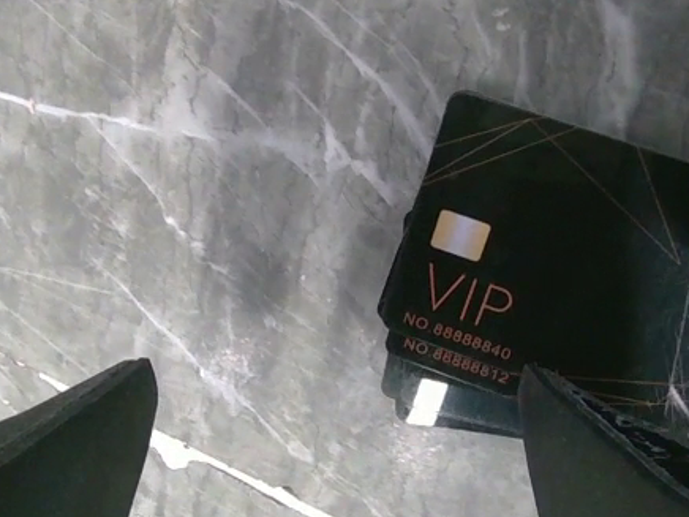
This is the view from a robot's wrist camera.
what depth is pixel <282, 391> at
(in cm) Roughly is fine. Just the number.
18
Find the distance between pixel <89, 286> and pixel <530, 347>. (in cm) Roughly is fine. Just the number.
12
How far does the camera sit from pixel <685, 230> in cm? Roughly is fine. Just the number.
13
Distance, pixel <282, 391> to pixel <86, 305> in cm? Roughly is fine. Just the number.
6
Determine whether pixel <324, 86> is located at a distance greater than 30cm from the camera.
Nope
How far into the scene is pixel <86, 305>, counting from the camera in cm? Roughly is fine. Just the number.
19
